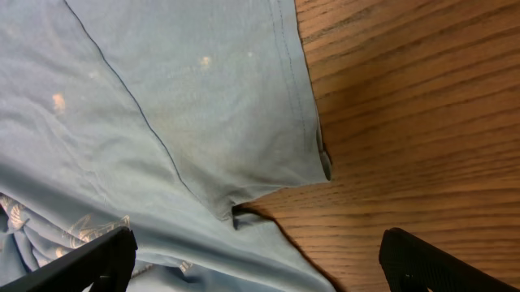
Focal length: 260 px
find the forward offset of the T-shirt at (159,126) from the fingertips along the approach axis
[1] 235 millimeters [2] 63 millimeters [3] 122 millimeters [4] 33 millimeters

3

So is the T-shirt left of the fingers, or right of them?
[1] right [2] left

2

